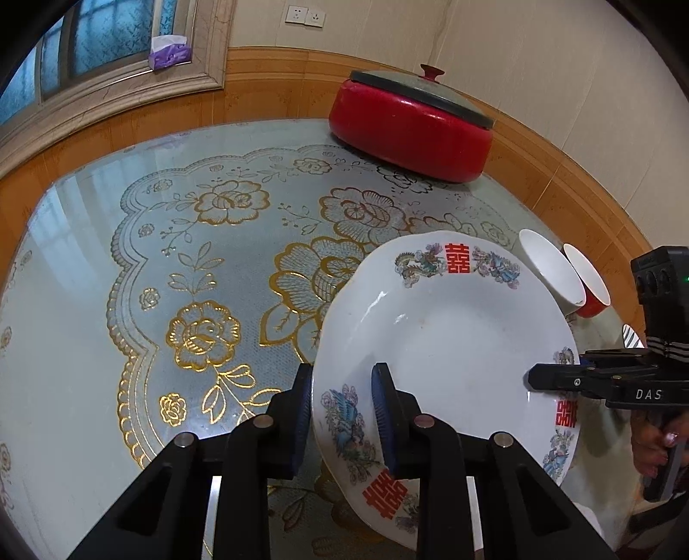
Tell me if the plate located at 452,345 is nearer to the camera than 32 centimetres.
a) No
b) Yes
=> b) Yes
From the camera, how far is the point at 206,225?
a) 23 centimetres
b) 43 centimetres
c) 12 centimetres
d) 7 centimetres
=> a) 23 centimetres
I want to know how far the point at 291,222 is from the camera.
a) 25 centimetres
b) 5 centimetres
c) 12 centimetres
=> a) 25 centimetres
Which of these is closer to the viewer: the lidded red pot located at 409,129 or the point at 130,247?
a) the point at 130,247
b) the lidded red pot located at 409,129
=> a) the point at 130,247
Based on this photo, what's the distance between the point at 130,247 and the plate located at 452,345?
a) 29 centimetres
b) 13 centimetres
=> a) 29 centimetres
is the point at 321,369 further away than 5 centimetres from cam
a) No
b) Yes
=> b) Yes
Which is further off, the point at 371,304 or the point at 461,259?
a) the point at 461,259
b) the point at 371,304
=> a) the point at 461,259
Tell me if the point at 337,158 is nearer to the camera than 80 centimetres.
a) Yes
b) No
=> a) Yes
